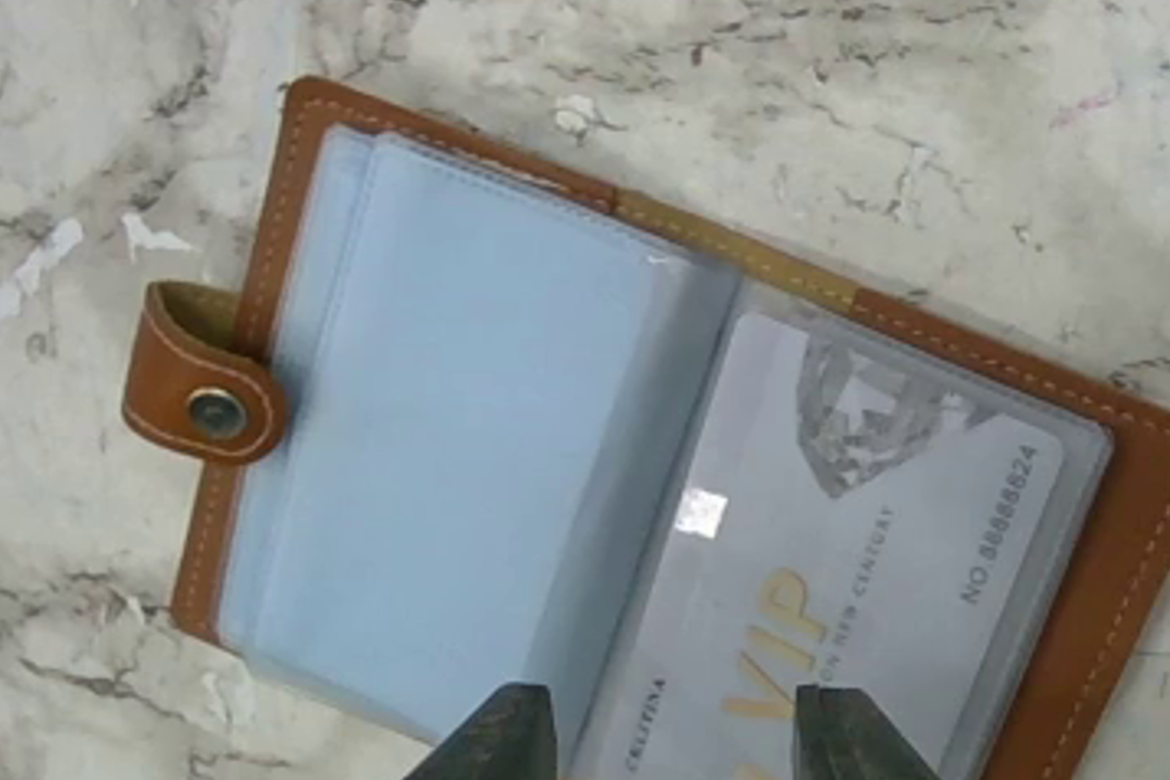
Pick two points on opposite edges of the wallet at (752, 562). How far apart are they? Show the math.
Physical span ~ 17.2 cm
Edges: (156, 284), (1095, 722)
Apparent span = sqrt((1095 - 156)**2 + (722 - 284)**2) = 1036 px
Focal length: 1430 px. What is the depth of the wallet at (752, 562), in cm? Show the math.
Distance from the camera = focal length * physical span / apparent span = 1430 * 17.2 / 1036 = 23.7 cm
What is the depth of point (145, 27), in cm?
26.6
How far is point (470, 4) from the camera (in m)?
0.237
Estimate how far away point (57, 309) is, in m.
0.289
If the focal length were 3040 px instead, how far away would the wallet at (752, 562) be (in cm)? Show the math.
Distance from the camera = focal length * physical span / apparent span = 3040 * 17.2 / 1036 = 50.5 cm
